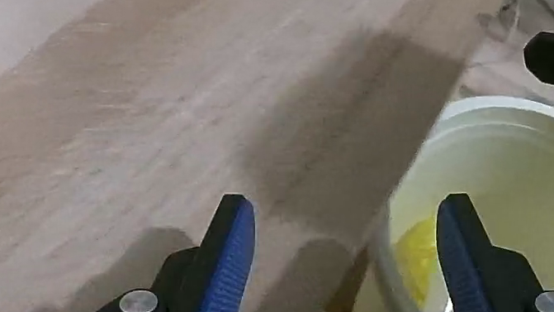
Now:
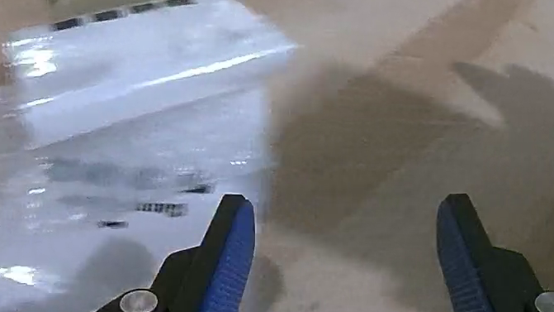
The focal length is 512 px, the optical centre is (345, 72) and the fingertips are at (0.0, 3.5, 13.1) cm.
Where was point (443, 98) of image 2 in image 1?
[121, 68]
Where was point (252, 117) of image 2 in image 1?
out of view
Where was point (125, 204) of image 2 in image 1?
out of view
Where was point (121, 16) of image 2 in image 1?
out of view
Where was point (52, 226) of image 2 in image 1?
out of view
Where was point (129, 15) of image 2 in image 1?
out of view
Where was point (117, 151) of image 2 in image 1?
out of view
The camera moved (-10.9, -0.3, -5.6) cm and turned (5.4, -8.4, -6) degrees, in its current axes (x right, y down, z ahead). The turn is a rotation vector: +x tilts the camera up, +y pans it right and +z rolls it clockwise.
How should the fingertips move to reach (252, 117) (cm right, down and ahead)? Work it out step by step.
Match in image 1: out of view, so can't triangulate
Depth ≈ 21.6 cm
Right of the camera = (x − centre x) × depth ÷ focal length = (252 − 345) × 21.6 ÷ 512 = -3.9 cm
Down from the camera = (y − centre y) × depth ÷ focal length = (117 − 72) × 21.6 ÷ 512 = 1.9 cm
Offset = (right, down, depth) − fingertips = (-3.9, 1.9, 21.6) − (0.0, 3.5, 13.1) = (-3.9, -1.6, 8.5) cm
Between the fingers? no
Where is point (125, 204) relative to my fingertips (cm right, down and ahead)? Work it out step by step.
Match in image 1: out of view, so can't triangulate
Depth ≈ 17.8 cm
Right of the camera ≈ -8.4 cm
Down from the camera ≈ 5.0 cm
Offset = (right, down, depth) − fingertips = (-8.4, 5.0, 17.8) − (0.0, 3.5, 13.1) = (-8.4, 1.5, 4.7) cm
Between the fingers? no
